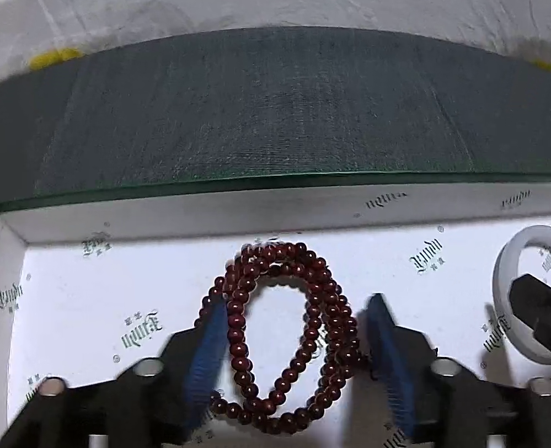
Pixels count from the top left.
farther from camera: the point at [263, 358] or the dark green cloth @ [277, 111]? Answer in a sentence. The dark green cloth @ [277, 111] lies farther out.
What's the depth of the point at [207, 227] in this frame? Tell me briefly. Somewhere near 136 millimeters.
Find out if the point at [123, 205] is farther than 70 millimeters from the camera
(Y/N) Y
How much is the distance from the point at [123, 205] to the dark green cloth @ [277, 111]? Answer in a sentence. The distance is about 121 millimeters.
